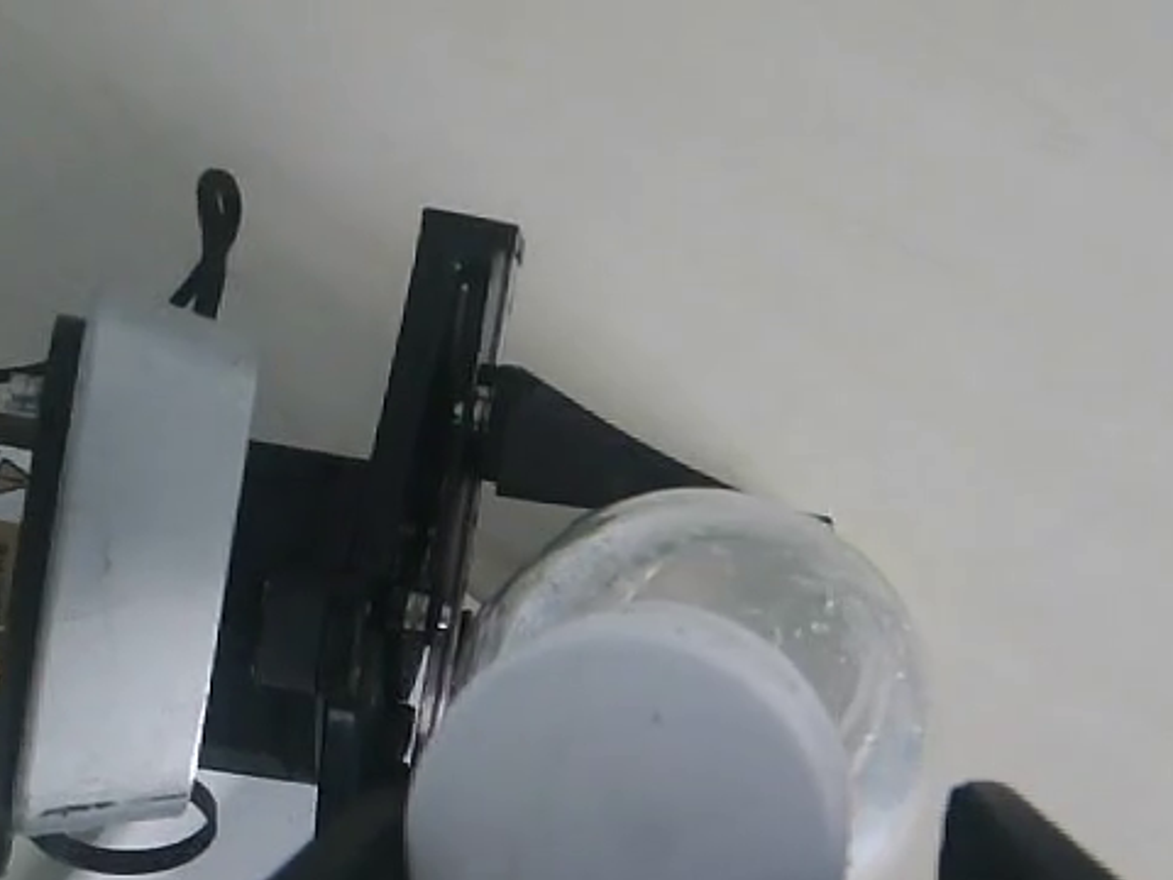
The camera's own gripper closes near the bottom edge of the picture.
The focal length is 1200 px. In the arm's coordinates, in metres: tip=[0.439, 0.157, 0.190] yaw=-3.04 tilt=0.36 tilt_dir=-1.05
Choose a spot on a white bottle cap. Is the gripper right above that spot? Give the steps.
White bottle cap: at (636, 844)
Spot straight below the gripper: (694, 876)
Error right in the image ≈ -0.003 m
Error up in the image ≈ 0.007 m
Image right, in the arm's axes = (cos(yaw), sin(yaw)) = (cos(-3.04), sin(-3.04)) = (-0.995, -0.101)
Image up, in the arm's axes = (-sin(yaw), cos(yaw)) = (0.101, -0.995)
Move = error right * image right + error up * image up = -0.003 * (-0.995, -0.101) + 0.007 * (0.101, -0.995) = (0.004, -0.007) m
New position = tip + move = (0.439, 0.157) + (0.004, -0.007) = (0.443, 0.150) m
Length of the move = sqrt(0.004^2 + (-0.007)^2) = 0.008 m
Lined up (within 0.02 m)? 0.008 < 0.02, so yes
